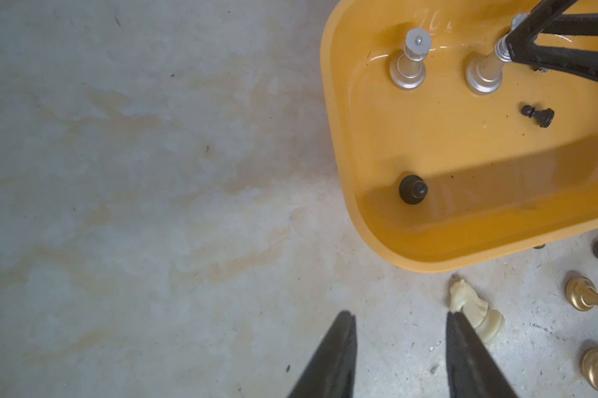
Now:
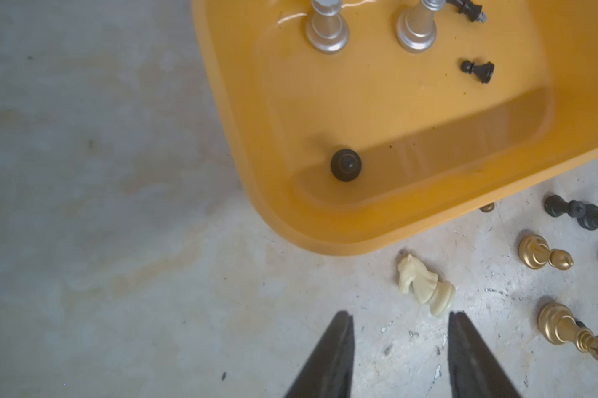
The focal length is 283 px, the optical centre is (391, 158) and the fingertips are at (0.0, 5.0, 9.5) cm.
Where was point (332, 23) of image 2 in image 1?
[414, 66]
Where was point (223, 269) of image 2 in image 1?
[298, 270]
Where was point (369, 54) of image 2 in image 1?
[440, 93]
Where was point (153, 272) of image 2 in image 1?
[242, 265]
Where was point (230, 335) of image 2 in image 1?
[297, 331]
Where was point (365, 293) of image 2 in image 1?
[417, 311]
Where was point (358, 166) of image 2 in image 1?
[425, 191]
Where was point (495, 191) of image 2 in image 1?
[548, 233]
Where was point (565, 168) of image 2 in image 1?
out of view
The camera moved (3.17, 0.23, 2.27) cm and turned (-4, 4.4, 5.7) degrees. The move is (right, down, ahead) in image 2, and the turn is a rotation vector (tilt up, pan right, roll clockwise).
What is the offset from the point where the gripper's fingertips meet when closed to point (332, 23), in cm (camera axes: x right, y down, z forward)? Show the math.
In image 1: (414, 66)
Lens distortion: small
Without the rotation = (414, 66) rotated by (4, -4.4, -5.7) degrees = (382, 43)
Shift in x = 382 − 332 = 50 px
Pixels from centre = 382 − 391 = -9 px
Depth = (focal length × move right − pixels from centre × move ahead) / shift = (283 × 3.17 − (-9) × 2.27) / 50 = (897.11 − (-20.43)) / 50 = 917.54 / 50 = 18.4 cm
Right of the camera ≈ -3.8 cm
Down from the camera ≈ -8.2 cm
Offset = (right, down, depth) − fingertips = (-3.8, -8.2, 18.4) − (0.0, 5.0, 9.5) = (-3.8, -13.2, 8.9) cm
Would the fingertips close on that exact spot? no
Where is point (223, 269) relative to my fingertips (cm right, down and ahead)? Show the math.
In image 1: (298, 270)
Lens distortion: small
Without the rotation = (298, 270) rotated by (4, -4.4, -5.7) degrees = (287, 260)
Shift in x = 287 − 223 = 64 px
Pixels from centre = 287 − 391 = -104 px
Depth = (focal length × move right − pixels from centre × move ahead) / shift = (283 × 3.17 − (-104) × 2.27) / 64 = (897.11 − (-236.08)) / 64 = 1133.19 / 64 = 17.7 cm
Right of the camera ≈ -10.5 cm
Down from the camera ≈ 6.5 cm
Offset = (right, down, depth) − fingertips = (-10.5, 6.5, 17.7) − (0.0, 5.0, 9.5) = (-10.5, 1.5, 8.2) cm
Would the fingertips close on that exact spot? no
